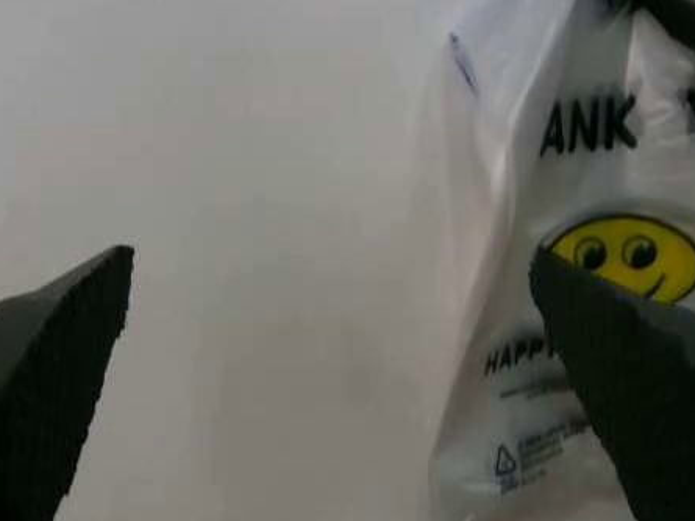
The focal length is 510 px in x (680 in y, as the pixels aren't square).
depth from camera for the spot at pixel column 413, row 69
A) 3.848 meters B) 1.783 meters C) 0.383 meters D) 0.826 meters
C
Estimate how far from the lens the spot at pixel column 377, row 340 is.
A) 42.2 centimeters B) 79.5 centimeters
A
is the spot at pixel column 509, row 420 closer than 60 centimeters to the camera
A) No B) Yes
B
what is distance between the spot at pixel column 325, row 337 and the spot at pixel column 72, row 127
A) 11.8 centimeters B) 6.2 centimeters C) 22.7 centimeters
C
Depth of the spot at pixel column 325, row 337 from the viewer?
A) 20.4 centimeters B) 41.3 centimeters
B
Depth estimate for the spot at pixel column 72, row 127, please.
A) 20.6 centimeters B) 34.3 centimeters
B
